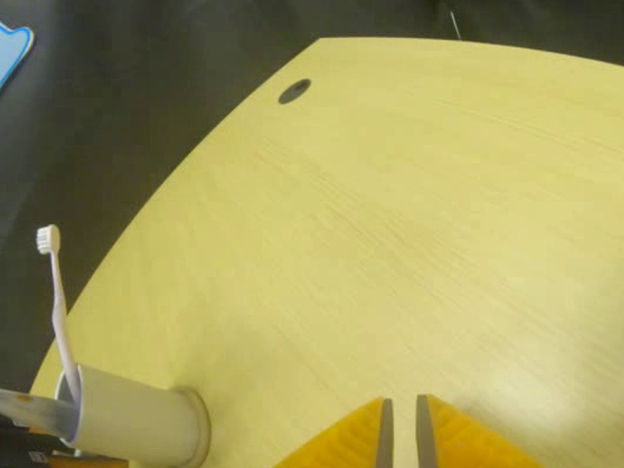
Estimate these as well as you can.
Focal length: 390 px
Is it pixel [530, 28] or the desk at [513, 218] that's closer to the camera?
desk at [513, 218]
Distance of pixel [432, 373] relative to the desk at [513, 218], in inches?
4
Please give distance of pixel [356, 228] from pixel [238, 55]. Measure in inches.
20
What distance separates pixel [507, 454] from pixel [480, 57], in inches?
15
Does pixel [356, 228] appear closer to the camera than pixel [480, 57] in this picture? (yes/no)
Yes.
